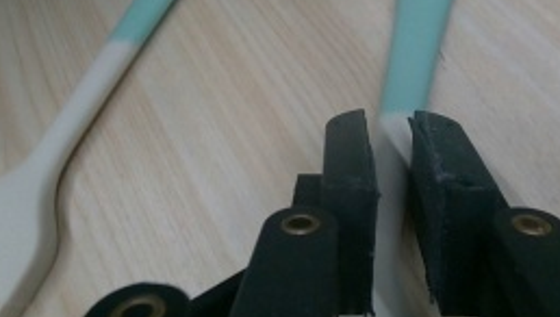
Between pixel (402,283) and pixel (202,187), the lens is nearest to pixel (402,283).
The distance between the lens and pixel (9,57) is 15.1 centimetres.
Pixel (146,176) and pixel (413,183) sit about 7.2 centimetres from each other.
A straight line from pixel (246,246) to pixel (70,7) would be 9.5 centimetres long.
